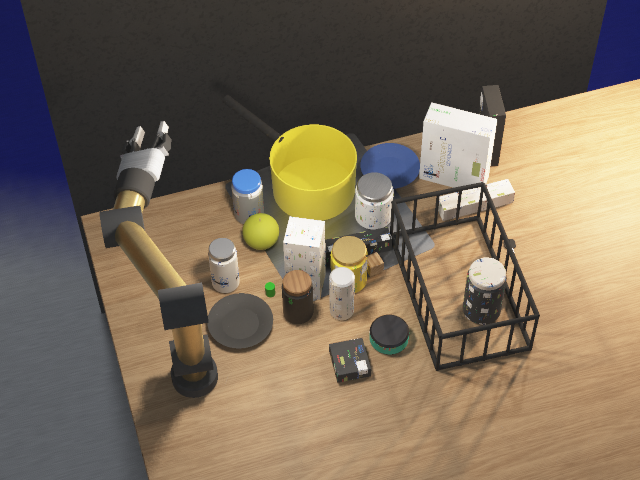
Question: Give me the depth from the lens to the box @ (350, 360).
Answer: around 2.74 m

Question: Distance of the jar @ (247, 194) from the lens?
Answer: around 2.91 m

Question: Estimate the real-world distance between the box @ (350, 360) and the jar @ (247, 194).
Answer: around 0.45 m

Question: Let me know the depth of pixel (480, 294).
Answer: around 2.74 m

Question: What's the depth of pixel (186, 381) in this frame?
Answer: around 2.71 m

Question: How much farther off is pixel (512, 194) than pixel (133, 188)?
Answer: around 0.42 m

